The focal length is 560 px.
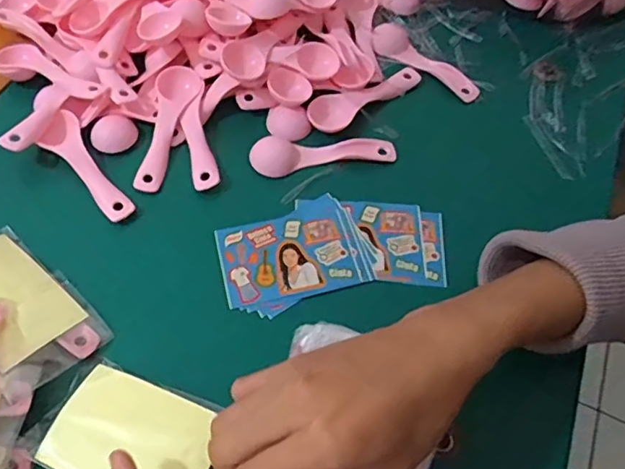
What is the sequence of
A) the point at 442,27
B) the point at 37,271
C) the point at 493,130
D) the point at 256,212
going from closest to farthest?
the point at 37,271
the point at 256,212
the point at 493,130
the point at 442,27

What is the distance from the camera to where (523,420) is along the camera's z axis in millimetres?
380

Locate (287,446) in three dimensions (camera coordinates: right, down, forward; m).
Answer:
(-0.011, 0.086, 0.232)

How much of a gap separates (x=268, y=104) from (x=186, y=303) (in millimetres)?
176

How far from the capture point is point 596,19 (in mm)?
508

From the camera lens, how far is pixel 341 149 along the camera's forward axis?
1.425ft

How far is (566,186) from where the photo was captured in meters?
0.44

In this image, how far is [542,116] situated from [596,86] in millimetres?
56

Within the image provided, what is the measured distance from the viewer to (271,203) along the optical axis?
41.2 cm

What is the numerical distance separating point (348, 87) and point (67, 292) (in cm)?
26.5

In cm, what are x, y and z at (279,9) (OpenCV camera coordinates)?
(-2.7, -18.1, 44.0)

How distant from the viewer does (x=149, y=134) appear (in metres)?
0.43

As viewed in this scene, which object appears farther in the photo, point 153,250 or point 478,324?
point 153,250

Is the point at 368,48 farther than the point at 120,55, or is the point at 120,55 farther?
the point at 368,48

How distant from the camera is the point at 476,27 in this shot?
513mm

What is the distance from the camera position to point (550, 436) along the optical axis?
0.38 m

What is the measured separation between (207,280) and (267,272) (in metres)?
0.04

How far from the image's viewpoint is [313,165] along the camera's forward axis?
431 millimetres

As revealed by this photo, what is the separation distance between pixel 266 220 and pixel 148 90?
0.15m

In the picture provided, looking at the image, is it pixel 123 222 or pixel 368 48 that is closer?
pixel 123 222

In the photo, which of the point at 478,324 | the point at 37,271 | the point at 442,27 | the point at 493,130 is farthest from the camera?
the point at 442,27

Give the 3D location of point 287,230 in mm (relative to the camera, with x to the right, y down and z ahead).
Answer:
(-18, -3, 401)
